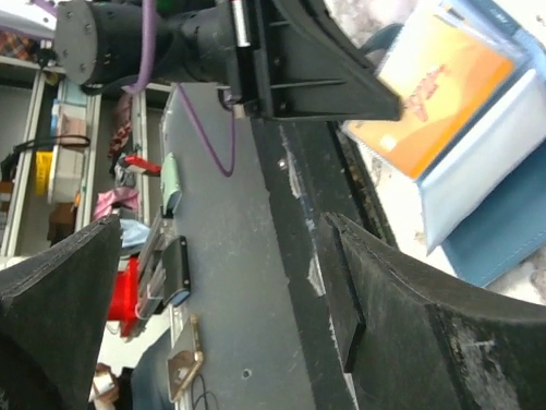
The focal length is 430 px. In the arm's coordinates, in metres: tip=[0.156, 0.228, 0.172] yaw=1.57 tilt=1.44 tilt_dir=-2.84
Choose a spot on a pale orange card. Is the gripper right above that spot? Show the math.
Pale orange card: at (444, 71)
Spot straight below the gripper: (522, 250)
Offset right in the image ≈ 0.002 m
Offset up in the image ≈ 0.094 m
Image right, in the arm's axes = (cos(yaw), sin(yaw)) = (cos(1.57), sin(1.57)) = (0.001, 1.000)
Image up, in the arm's axes = (-sin(yaw), cos(yaw)) = (-1.000, 0.001)
Move = offset right · image right + offset up · image up = 0.002 · (0.001, 1.000) + 0.094 · (-1.000, 0.001) = (-0.094, 0.002) m
New position = tip + move = (0.156, 0.228) + (-0.094, 0.002) = (0.062, 0.230) m
Length of the move = √((-0.094)² + 0.002²) = 0.094 m
Lined up (within 0.02 m)? 0.094 ≥ 0.02, so no
